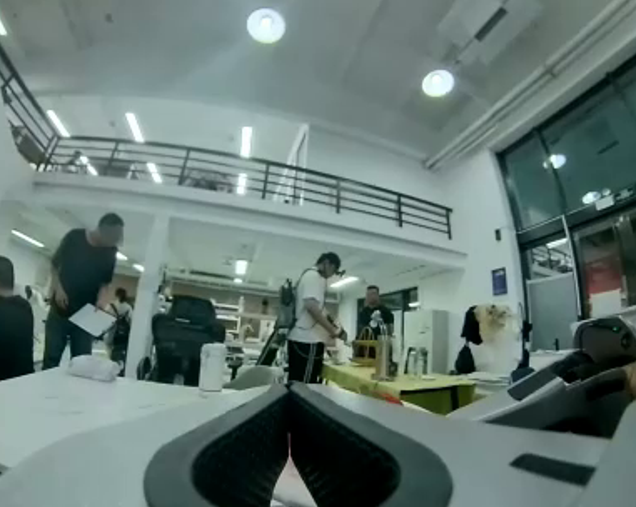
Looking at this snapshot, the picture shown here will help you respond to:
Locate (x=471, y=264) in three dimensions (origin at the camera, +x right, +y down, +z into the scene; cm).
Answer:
(315.6, 20.5, 490.7)

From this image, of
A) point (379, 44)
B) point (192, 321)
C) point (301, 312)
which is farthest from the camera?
point (379, 44)

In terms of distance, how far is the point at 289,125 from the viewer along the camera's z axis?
5.601 metres

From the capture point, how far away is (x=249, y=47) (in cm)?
390.2

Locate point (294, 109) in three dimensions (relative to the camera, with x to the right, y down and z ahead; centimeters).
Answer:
(-42.0, -300.6, 484.7)

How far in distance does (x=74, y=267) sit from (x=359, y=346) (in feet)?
8.457

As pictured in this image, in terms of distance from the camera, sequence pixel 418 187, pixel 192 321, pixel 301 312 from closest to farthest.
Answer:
pixel 192 321 → pixel 301 312 → pixel 418 187

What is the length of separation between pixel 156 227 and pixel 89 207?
127.1 cm

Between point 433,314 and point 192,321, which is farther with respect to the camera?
point 433,314

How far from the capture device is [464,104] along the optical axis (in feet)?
16.661

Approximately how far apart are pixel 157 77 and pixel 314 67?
3.216 m

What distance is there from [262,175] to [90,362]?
416.6 cm

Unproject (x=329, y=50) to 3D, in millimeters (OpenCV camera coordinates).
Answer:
(334, -3889, 4161)

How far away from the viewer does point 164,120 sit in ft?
16.931

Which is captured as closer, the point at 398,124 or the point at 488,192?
the point at 488,192

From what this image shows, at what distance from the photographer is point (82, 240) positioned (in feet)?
4.865

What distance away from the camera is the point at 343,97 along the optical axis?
5.179 meters

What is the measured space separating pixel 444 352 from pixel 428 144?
4898 millimetres

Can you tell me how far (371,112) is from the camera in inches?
215.89

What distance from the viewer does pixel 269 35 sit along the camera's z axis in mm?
3075

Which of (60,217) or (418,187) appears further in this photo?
(418,187)

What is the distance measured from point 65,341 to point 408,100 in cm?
703.2

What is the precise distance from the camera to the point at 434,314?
5159 mm
